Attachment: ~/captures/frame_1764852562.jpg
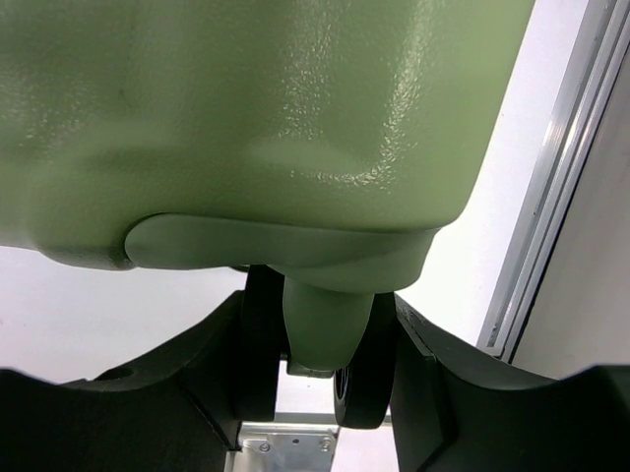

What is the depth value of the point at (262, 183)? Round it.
3in.
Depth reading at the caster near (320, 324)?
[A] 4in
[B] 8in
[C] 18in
[A]
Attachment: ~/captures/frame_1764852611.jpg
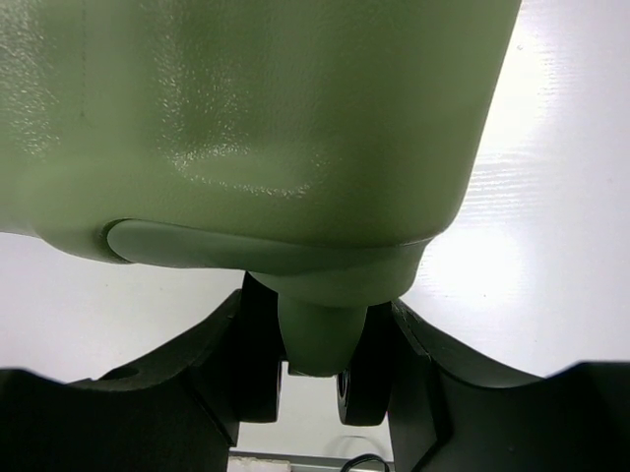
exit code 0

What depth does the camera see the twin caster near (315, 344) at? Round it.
4in.
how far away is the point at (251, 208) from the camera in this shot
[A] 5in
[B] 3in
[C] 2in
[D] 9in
[B]
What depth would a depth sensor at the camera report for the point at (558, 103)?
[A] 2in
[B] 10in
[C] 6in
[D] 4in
[B]
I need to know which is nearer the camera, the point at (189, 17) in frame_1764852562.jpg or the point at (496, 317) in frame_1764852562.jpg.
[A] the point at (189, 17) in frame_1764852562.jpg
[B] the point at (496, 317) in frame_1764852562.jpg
[A]
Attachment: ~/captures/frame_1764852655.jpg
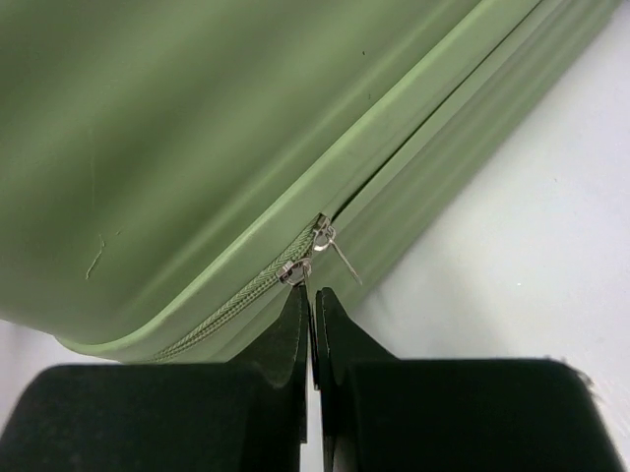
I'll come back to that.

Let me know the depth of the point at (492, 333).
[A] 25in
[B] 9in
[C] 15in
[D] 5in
[B]
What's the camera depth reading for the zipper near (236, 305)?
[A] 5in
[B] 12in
[A]
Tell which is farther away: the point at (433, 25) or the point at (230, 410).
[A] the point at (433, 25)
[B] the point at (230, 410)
[A]
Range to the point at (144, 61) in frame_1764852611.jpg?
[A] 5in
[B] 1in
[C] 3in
[C]
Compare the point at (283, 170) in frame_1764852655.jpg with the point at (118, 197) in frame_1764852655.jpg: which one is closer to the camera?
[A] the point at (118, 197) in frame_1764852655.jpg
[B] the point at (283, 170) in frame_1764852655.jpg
[A]
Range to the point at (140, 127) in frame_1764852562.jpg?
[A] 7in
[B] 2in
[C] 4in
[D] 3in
[D]
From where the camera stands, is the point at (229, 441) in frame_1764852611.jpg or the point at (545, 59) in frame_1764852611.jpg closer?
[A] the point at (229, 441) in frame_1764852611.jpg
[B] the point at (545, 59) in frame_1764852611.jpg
[A]
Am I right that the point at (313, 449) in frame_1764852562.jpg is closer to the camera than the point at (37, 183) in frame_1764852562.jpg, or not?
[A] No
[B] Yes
[A]
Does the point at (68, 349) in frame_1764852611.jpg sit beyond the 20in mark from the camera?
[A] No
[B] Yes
[A]
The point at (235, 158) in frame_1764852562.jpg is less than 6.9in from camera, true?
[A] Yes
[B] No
[A]
